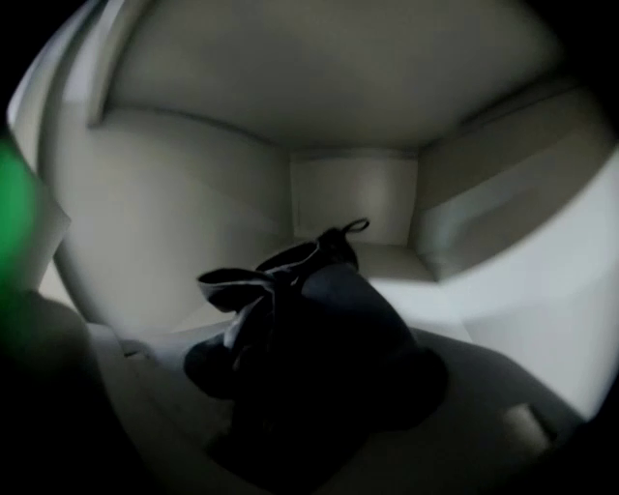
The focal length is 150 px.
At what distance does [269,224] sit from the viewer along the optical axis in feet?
0.915

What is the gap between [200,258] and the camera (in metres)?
0.148

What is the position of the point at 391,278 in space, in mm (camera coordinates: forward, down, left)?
(197, 48, -120)

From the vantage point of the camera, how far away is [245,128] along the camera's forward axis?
16.1 cm

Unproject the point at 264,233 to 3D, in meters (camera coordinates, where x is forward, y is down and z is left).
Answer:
(0.268, -0.025, 0.087)

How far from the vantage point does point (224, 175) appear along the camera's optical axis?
16.0 centimetres

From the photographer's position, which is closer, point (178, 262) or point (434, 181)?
point (178, 262)

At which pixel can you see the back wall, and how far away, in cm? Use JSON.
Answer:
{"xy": [352, 193], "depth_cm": 30.5}

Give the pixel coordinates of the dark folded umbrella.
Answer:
(335, 310)

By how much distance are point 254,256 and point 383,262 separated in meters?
0.228

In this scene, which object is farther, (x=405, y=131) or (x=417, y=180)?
(x=417, y=180)

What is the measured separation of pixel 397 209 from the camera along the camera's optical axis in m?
0.284

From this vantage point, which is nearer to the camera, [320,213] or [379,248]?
[379,248]

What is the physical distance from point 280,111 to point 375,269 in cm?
25.6

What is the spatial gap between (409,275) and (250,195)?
0.913 ft

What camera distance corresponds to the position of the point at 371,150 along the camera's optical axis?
256mm

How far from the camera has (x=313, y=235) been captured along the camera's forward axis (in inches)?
14.59

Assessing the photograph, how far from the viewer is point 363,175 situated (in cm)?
28.3

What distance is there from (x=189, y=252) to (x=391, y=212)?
0.357 metres
